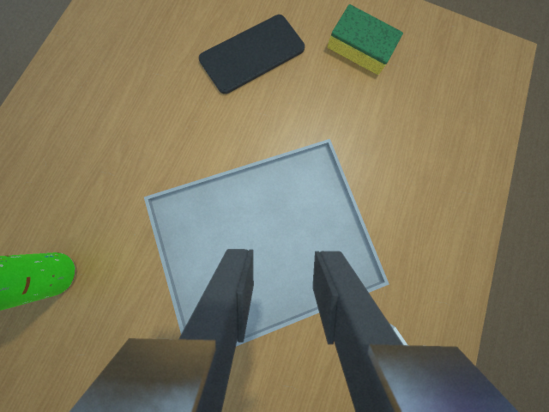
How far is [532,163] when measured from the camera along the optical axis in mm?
1047

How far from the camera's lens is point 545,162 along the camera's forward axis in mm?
1052

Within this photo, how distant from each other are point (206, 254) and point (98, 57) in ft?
1.105

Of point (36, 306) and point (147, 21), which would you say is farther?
point (147, 21)

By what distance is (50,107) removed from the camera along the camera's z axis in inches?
11.96

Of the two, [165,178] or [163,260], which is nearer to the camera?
[163,260]

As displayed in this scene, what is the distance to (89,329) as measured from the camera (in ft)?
0.864

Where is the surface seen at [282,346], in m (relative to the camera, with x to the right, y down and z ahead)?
(0.010, 0.179, 0.273)

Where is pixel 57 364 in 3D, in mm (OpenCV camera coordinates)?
(-259, 190, 256)

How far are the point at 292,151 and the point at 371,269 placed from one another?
197 millimetres

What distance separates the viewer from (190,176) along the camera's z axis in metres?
0.300

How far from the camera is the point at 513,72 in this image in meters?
0.360

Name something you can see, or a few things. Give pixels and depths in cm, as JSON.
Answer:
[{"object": "sponge", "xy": [364, 39], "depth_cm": 32.0}, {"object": "phone", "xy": [251, 53], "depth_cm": 32.7}, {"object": "tray", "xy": [267, 221], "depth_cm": 29.4}]

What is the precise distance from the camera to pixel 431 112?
1.111 ft

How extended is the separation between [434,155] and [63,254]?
0.532 meters

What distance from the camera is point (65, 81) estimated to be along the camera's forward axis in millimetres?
311

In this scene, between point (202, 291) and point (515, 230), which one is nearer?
point (202, 291)

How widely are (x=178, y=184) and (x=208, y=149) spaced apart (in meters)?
0.065
